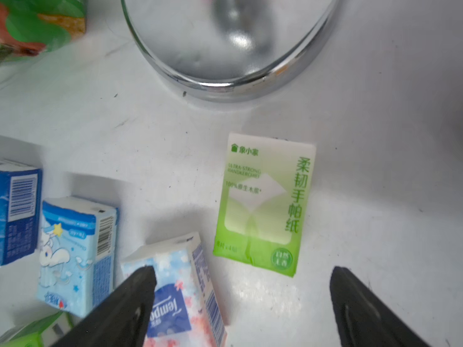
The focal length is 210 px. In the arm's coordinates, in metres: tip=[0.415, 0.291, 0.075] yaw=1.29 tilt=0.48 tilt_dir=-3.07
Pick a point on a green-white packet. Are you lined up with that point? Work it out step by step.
Green-white packet: pixel (263, 204)
Spot straight below the gripper: (253, 249)
Gap right in the image ≈ 0.006 m
Gap up in the image ≈ 0.026 m
Image right, in the arm's axes = (cos(yaw), sin(yaw)) = (cos(1.29), sin(1.29)) = (0.277, 0.961)
Image up, in the arm's axes = (-sin(yaw), cos(yaw)) = (-0.961, 0.277)
Move = gap right × image right + gap up × image up = 0.006 × (0.277, 0.961) + 0.026 × (-0.961, 0.277) = (-0.023, 0.013) m
New position = tip + move = (0.415, 0.291) + (-0.023, 0.013) = (0.392, 0.304) m
Distance to move = √((-0.023)² + 0.013²) = 0.026 m
Lined up (within 0.02 m)? 0.026 ≥ 0.02, so no
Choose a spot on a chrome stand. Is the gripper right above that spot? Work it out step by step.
Chrome stand: pixel (230, 68)
Spot straight below the gripper: (253, 249)
Gap right in the image ≈ -0.015 m
Gap up in the image ≈ 0.104 m
Image right, in the arm's axes = (cos(yaw), sin(yaw)) = (cos(1.29), sin(1.29)) = (0.277, 0.961)
Image up, in the arm's axes = (-sin(yaw), cos(yaw)) = (-0.961, 0.277)
Move = gap right × image right + gap up × image up = -0.015 × (0.277, 0.961) + 0.104 × (-0.961, 0.277) = (-0.104, 0.014) m
New position = tip + move = (0.415, 0.291) + (-0.104, 0.014) = (0.311, 0.305) m
Distance to move = √((-0.104)² + 0.014²) = 0.105 m
Lined up (within 0.02 m)? 0.105 ≥ 0.02, so no
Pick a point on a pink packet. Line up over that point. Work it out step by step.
Pink packet: pixel (177, 296)
Spot straight below the gripper: (253, 249)
Gap right in the image ≈ -0.050 m
Gap up in the image ≈ -0.034 m
Image right, in the arm's axes = (cos(yaw), sin(yaw)) = (cos(1.29), sin(1.29)) = (0.277, 0.961)
Image up, in the arm's axes = (-sin(yaw), cos(yaw)) = (-0.961, 0.277)
Move = gap right × image right + gap up × image up = -0.050 × (0.277, 0.961) + (-0.034) × (-0.961, 0.277) = (0.019, -0.057) m
New position = tip + move = (0.415, 0.291) + (0.019, -0.057) = (0.434, 0.234) m
Distance to move = √(0.019² + (-0.057)²) = 0.060 m
Already lined up (within 0.02 m)? 0.060 ≥ 0.02, so no
